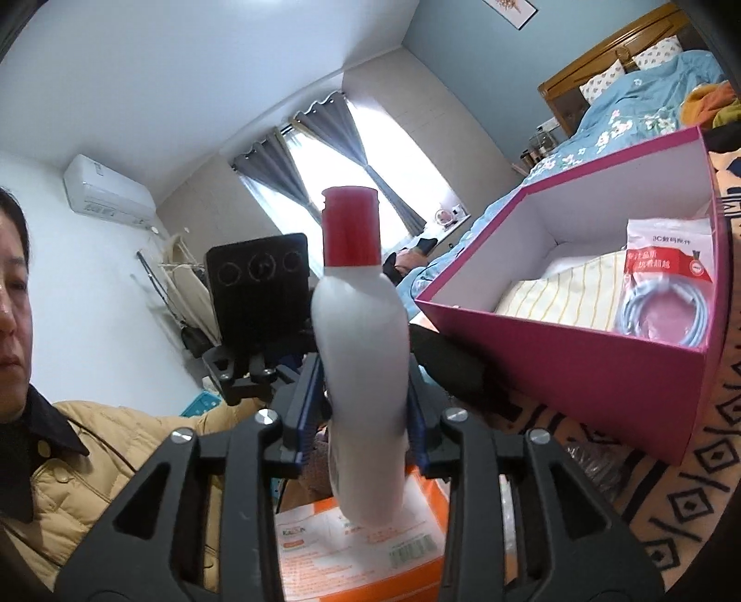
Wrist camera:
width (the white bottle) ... 1.1 inches
